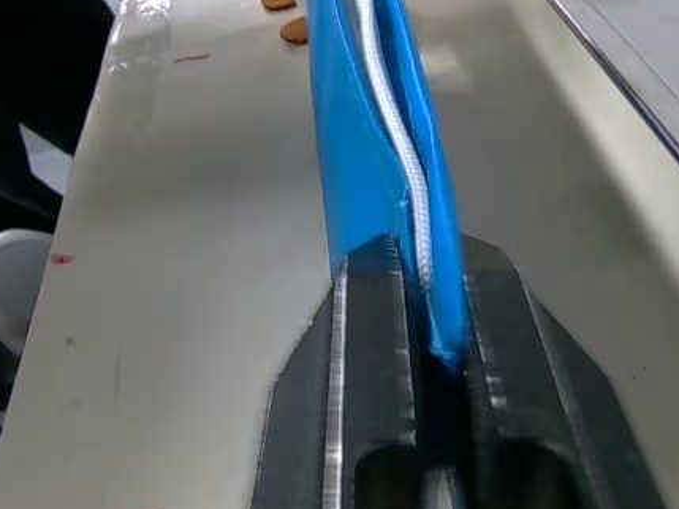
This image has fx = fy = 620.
**Need to know the nearer one: the pack at 364,105 or the spot at pixel 227,405.**
the pack at 364,105

**Tell me the distance from the viewpoint to the spot at pixel 276,392. Give it in m.**
0.066 metres

**Where along the depth axis is the spot at pixel 260,97, counting from the camera? Give it in m.**
0.244 metres

**What's the depth to the spot at pixel 34,402? Give it in m.**
0.175 metres

**Estimate the camera's range to the spot at pixel 116,168. Give it in m.**
0.234 metres

**Which is closer to the camera if you compare the spot at pixel 79,152 and the spot at pixel 432,165?**
the spot at pixel 432,165

**what is distance between the pack at 364,105 and the spot at pixel 79,152
Give it in m.**
0.180 metres

